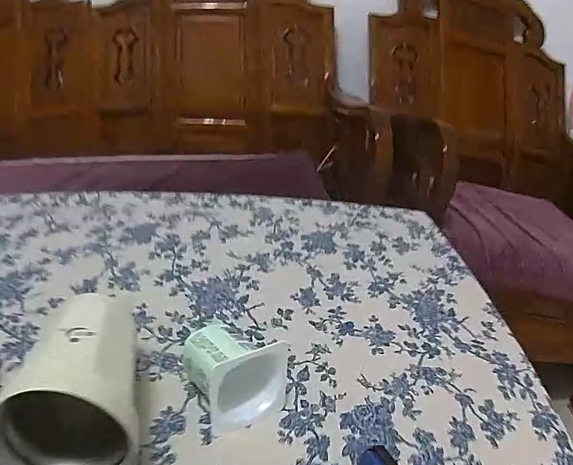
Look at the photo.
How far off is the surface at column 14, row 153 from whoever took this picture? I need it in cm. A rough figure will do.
128 centimetres.
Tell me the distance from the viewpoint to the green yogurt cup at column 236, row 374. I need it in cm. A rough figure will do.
30 centimetres.
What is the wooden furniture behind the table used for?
Sitting on.
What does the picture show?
An empty yogurt-style cup and a pale, hollow cylindrical object lie on their sides on a table with a blue floral cloth, with carved wooden seats with purple cushions behind it.
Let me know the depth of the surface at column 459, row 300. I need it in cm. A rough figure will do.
52 centimetres.
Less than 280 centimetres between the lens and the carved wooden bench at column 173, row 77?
Yep.
